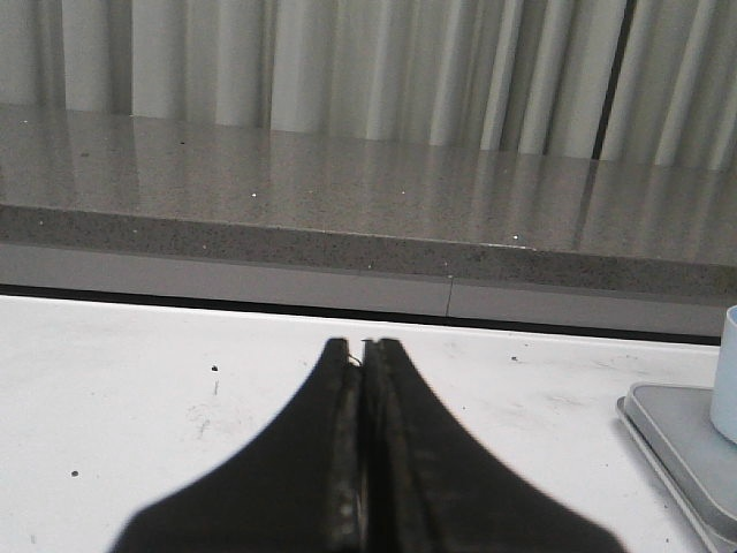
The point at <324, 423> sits 84 mm from the camera.
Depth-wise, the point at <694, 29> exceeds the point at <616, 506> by 712 mm.
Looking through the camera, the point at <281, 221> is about 581 mm away.
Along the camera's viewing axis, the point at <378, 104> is 1134 mm out.
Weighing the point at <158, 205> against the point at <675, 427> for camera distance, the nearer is the point at <675, 427>.
